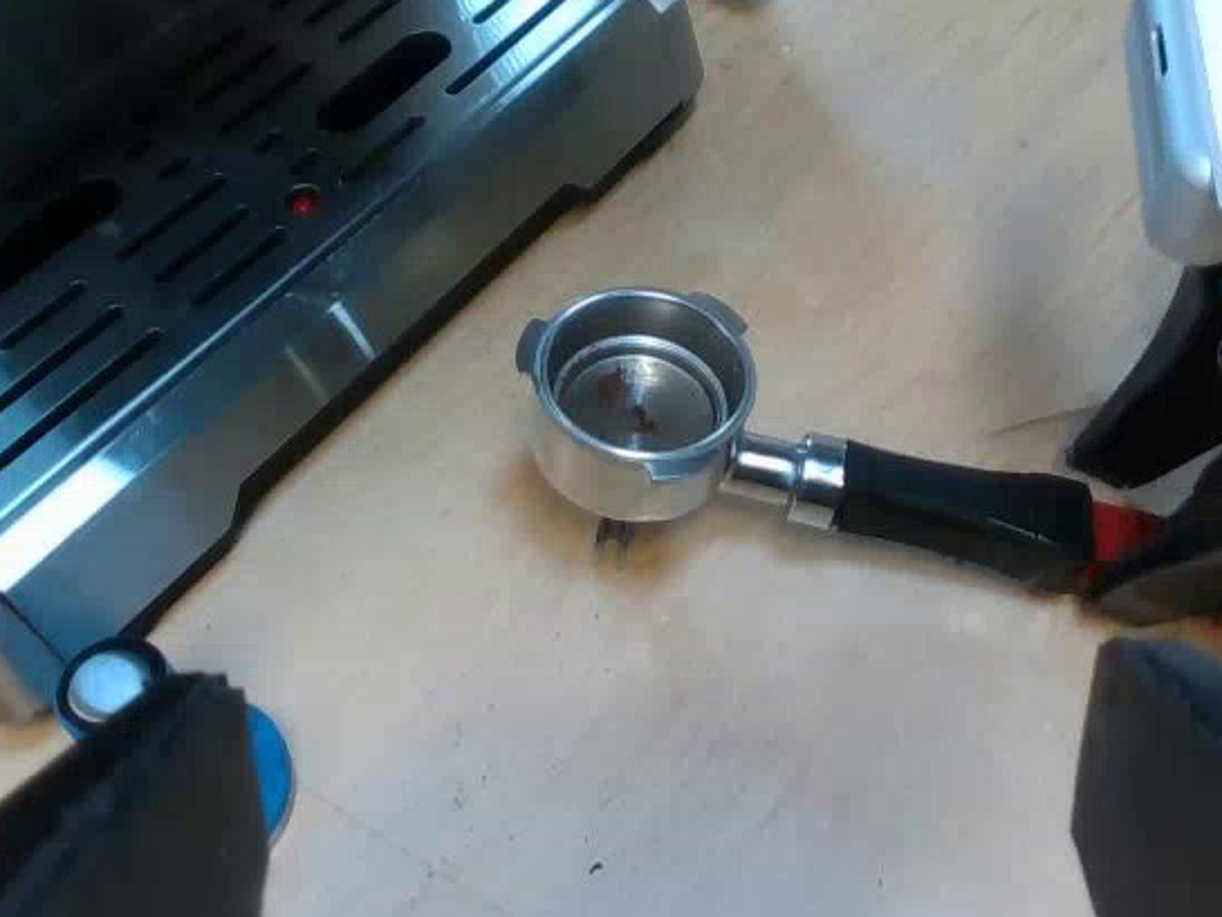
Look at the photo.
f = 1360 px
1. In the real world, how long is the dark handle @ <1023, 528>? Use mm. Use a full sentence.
End to end, the dark handle @ <1023, 528> spans about 69 millimetres.
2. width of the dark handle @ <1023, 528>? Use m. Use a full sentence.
Side to side, the width of the dark handle @ <1023, 528> is about 0.026 metres.
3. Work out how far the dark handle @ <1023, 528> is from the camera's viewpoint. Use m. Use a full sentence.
Looking through the camera, the dark handle @ <1023, 528> is about 0.372 metres away.
